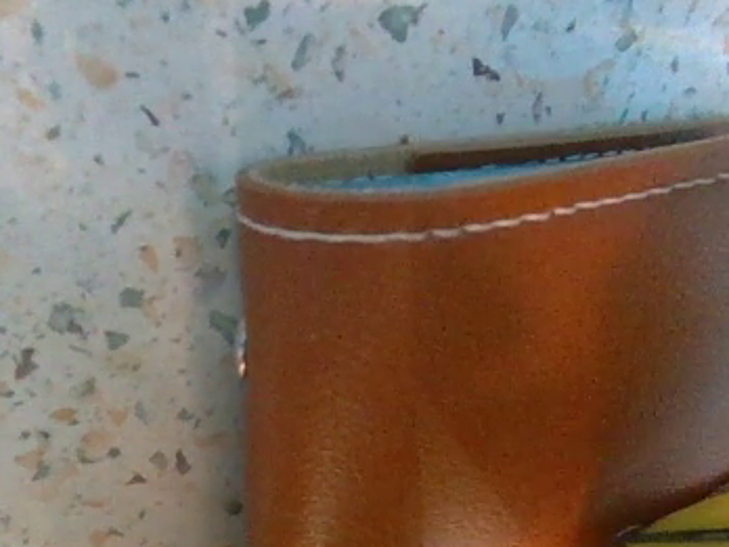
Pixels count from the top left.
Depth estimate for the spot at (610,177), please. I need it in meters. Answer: 0.073 m
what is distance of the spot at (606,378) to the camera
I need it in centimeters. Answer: 8.4 cm
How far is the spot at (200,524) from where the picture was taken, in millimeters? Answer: 83 mm
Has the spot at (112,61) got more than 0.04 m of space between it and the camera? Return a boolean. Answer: True
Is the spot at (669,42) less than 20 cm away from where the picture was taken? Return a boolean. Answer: True
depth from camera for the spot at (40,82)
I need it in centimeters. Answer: 6.2 cm
